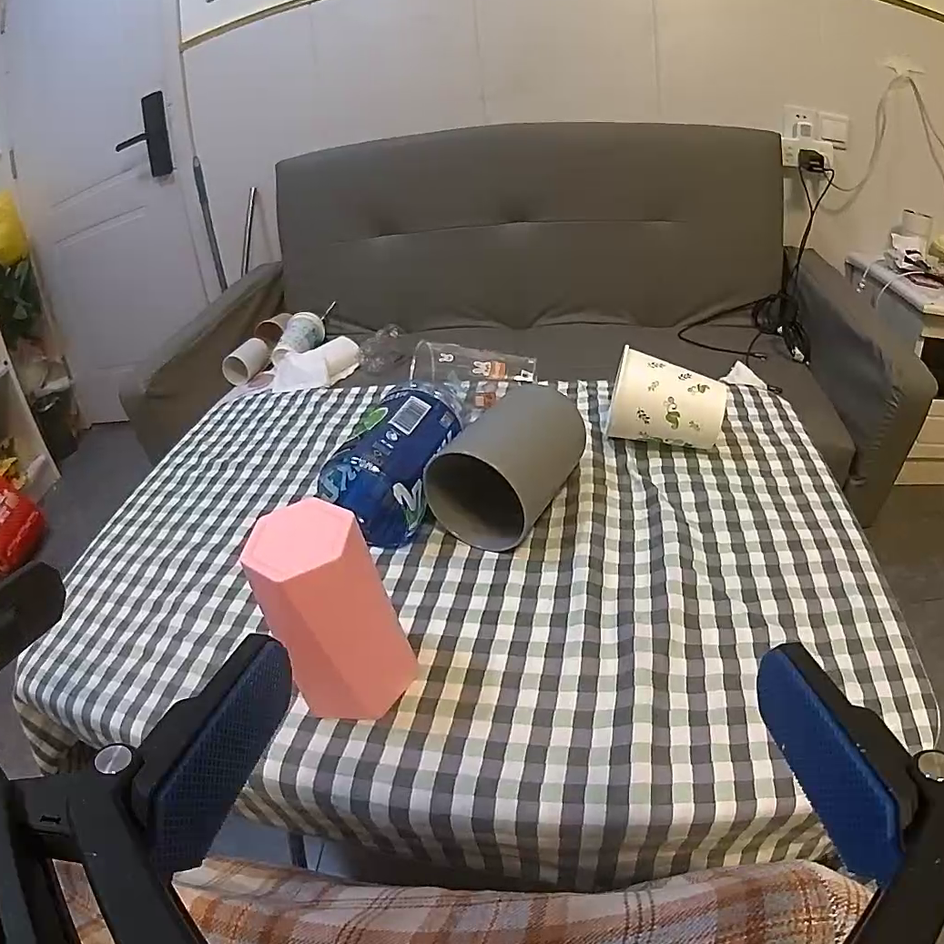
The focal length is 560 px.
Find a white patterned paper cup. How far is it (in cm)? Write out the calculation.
Location: (661, 400)
Endpoints: (662, 440), (675, 364)
Span in the image = sqrt((675 - 662)^2 + (440 - 364)^2) = 77 px
Real span: about 5.7 cm
Depth = focal length * real span / span in the image = 560 * 5.7 / 77 = 41.5 cm
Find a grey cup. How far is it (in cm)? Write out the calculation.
Location: (479, 494)
Endpoints: (452, 533), (557, 390)
Span in the image = sqrt((557 - 452)^2 + (533 - 390)^2) = 177 px
Real span: about 11.4 cm
Depth = focal length * real span / span in the image = 560 * 11.4 / 177 = 36.1 cm
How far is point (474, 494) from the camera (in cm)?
36.9
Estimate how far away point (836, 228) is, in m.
1.128
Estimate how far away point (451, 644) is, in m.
0.288
